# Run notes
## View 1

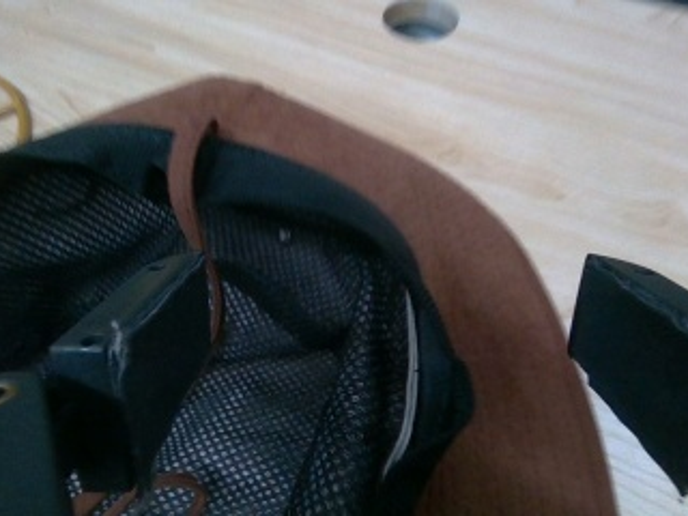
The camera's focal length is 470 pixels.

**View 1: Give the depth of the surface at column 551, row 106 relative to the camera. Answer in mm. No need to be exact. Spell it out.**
two hundred sixty-six millimetres

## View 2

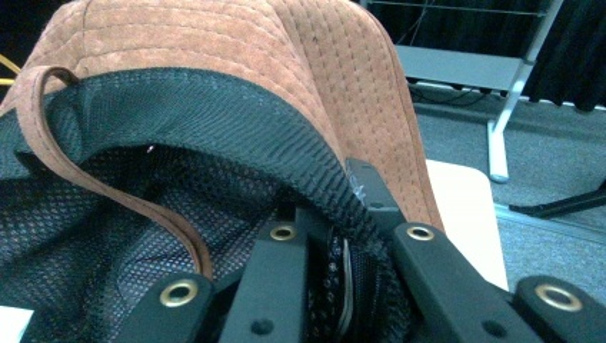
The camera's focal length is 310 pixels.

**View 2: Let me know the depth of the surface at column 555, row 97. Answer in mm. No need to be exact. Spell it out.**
one thousand eight hundred seventeen millimetres

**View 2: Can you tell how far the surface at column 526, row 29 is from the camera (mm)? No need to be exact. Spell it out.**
one thousand five hundred eighty-five millimetres

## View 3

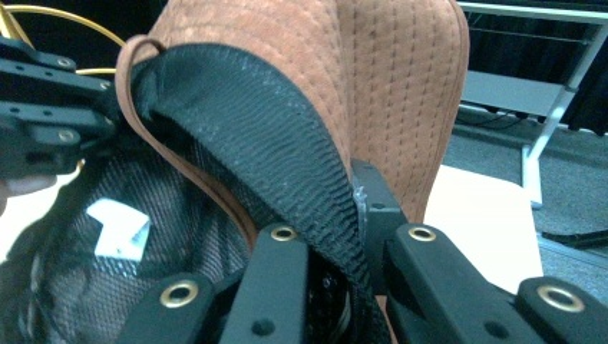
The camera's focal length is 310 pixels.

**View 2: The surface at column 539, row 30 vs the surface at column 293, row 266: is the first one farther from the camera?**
yep

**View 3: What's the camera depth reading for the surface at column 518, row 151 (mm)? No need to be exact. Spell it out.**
one thousand six hundred forty-eight millimetres

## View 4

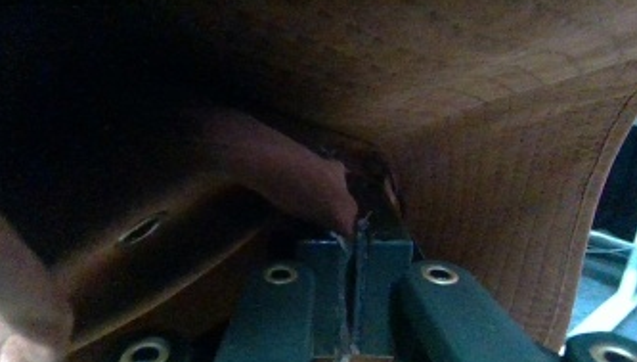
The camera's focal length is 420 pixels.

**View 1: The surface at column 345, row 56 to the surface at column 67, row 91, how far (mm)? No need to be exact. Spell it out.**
one hundred seventy-two millimetres

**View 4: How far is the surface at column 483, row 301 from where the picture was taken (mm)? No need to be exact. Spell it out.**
seventy-one millimetres

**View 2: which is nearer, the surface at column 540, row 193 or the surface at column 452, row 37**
the surface at column 540, row 193

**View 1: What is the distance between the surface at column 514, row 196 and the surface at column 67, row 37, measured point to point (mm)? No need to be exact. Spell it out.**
three hundred eight millimetres

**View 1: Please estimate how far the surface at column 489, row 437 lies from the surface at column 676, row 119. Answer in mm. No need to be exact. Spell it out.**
two hundred eighteen millimetres

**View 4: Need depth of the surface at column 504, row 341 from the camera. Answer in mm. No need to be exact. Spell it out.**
sixty-two millimetres

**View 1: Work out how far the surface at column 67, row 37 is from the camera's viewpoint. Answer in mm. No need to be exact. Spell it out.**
three hundred fourteen millimetres

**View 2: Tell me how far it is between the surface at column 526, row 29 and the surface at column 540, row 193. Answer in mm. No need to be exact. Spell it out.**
eight hundred ninety-eight millimetres

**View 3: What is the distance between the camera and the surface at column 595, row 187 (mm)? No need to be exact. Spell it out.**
one thousand four hundred nineteen millimetres

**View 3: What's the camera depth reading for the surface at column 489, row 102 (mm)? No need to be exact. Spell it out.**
one thousand five hundred sixty-nine millimetres

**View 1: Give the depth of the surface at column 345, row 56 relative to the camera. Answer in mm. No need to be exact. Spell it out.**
two hundred ninety-four millimetres

